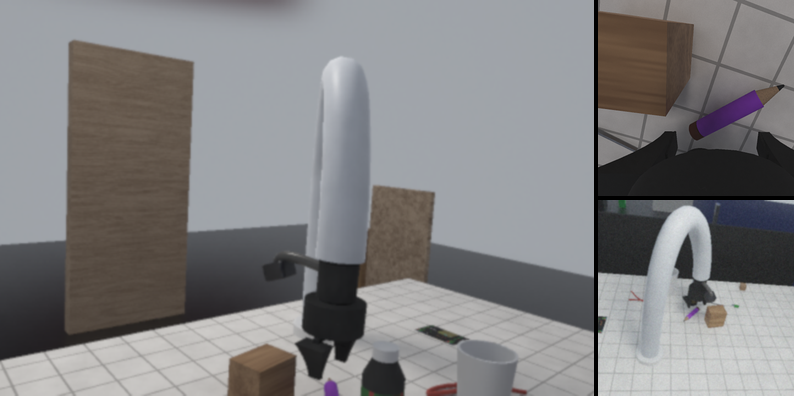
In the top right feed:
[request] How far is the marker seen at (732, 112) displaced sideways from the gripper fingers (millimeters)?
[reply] Approximately 14 mm right.
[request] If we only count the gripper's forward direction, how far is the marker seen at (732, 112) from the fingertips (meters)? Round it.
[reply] About 0.04 m, forward only.
